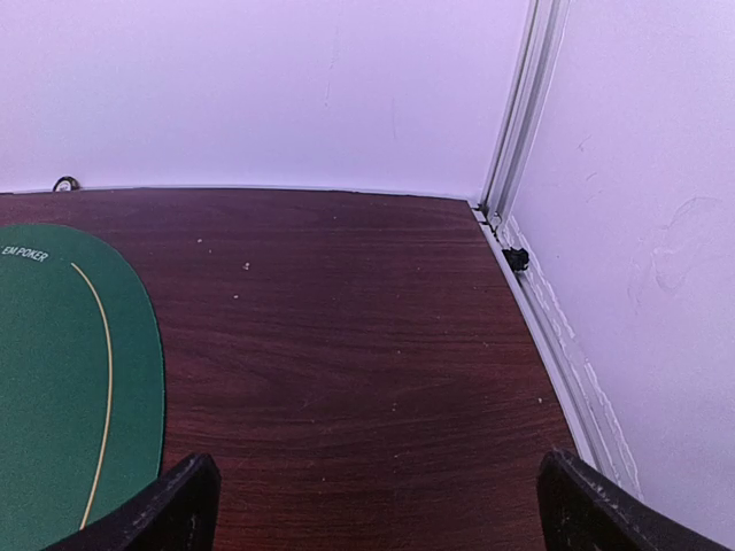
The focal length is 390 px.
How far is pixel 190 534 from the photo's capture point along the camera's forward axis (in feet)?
0.25

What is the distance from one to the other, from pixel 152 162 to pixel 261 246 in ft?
0.69

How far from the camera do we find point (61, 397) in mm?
182

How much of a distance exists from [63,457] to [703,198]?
411 millimetres

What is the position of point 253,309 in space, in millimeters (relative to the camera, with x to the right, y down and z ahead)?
(-86, 26, 269)

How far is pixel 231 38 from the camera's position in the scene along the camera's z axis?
0.32m

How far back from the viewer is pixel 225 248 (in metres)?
0.32

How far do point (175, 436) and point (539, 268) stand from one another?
361 millimetres

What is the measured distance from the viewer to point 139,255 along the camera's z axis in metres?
0.30

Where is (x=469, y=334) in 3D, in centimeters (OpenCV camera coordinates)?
(6.9, 4.5, 27.5)

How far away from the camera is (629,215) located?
251mm

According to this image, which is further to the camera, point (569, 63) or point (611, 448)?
point (569, 63)

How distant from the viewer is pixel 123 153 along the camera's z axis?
1.257 ft

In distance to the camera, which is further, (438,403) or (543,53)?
(543,53)

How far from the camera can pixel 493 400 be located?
0.763 ft

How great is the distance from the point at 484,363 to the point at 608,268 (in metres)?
0.13

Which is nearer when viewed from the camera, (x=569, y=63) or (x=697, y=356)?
(x=697, y=356)
